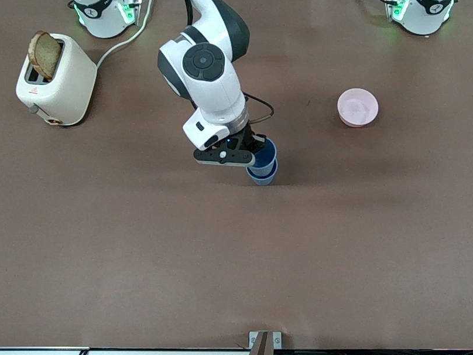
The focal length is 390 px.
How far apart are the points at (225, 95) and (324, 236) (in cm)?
57.0
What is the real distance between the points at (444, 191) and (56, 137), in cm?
115.6
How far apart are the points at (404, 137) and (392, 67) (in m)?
0.25
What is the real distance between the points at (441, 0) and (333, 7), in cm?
33.9
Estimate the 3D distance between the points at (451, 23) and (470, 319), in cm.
91.4
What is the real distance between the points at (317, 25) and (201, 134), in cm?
74.9
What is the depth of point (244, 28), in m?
0.70
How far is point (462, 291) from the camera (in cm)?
99.5
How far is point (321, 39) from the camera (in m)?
1.28
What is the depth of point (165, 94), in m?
1.22
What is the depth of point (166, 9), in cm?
133.9
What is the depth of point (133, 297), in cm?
101.0
